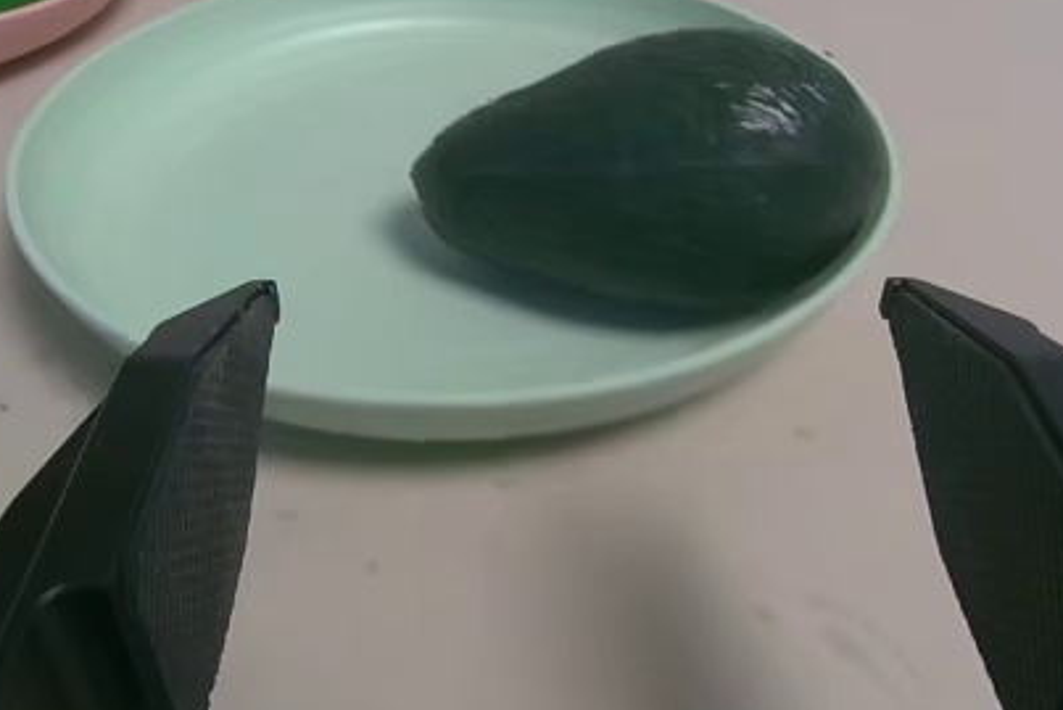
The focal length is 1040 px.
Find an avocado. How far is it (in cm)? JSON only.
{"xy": [695, 164], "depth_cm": 18.9}
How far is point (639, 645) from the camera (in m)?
0.154
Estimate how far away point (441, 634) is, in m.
0.156
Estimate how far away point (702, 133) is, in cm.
19.1
